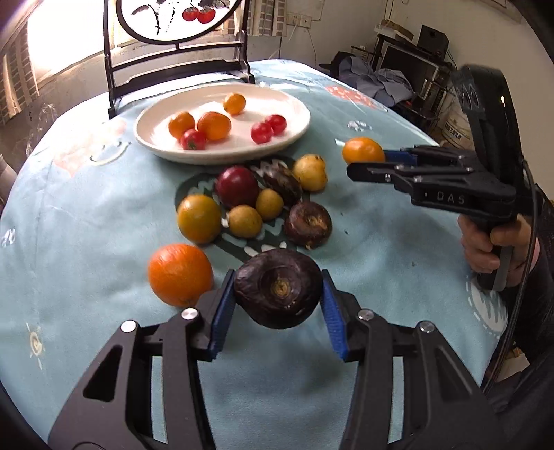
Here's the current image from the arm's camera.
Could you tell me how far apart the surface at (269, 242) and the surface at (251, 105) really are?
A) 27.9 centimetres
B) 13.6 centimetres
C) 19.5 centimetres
A
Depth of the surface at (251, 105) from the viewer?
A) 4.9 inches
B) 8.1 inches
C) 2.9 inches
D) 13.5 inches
D
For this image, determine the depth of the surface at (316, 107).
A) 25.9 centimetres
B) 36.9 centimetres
B
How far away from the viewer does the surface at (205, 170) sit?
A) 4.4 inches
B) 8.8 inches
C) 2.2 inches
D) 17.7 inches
B
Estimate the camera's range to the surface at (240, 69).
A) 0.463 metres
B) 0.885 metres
A
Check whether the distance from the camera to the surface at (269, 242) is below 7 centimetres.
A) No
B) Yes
A
